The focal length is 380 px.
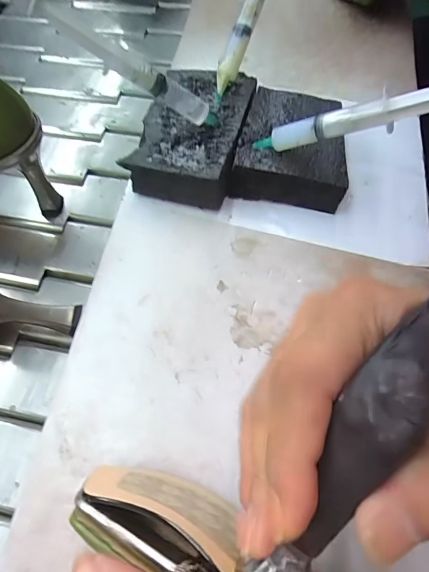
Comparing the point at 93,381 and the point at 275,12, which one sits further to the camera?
the point at 275,12

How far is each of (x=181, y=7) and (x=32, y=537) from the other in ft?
2.15

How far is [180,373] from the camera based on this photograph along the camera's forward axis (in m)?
0.25

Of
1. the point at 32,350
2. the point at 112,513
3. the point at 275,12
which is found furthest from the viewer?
the point at 275,12

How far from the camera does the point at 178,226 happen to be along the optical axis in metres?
0.31

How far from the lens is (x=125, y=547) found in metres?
0.15

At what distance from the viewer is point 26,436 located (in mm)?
282

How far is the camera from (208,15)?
0.46 meters

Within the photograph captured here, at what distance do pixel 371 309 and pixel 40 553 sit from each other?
0.22 m

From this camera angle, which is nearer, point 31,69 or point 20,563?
point 20,563

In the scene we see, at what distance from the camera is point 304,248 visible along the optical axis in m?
0.30

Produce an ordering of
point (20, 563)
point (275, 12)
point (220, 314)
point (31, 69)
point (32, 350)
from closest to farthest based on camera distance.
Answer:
point (20, 563)
point (220, 314)
point (32, 350)
point (275, 12)
point (31, 69)

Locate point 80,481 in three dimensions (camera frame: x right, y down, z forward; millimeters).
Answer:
(-80, 116, 221)

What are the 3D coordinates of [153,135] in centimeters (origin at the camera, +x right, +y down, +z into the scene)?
(-5.0, -12.1, 30.9)

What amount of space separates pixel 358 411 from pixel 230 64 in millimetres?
302

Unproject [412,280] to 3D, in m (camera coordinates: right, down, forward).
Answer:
(0.148, -0.004, 0.296)

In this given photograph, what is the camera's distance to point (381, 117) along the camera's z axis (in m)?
0.25

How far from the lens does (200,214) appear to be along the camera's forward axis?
1.030ft

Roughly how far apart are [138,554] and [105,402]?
0.11 m

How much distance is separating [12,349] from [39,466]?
0.13 metres

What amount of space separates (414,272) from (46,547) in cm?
30.5

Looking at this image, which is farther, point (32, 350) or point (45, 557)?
point (32, 350)

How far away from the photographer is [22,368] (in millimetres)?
307
